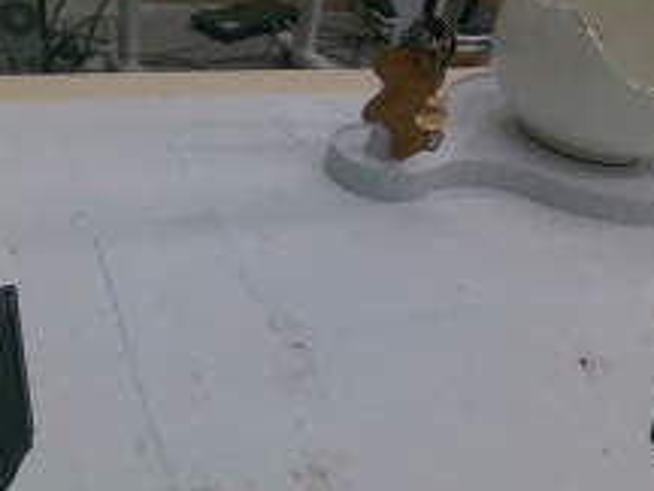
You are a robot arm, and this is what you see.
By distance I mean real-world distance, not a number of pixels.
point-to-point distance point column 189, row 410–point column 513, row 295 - 155 mm
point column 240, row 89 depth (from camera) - 459 mm
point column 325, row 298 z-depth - 269 mm
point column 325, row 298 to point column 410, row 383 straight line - 51 mm
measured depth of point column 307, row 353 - 242 mm
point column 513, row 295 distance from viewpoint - 294 mm
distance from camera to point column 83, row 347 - 223 mm
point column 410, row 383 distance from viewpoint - 240 mm
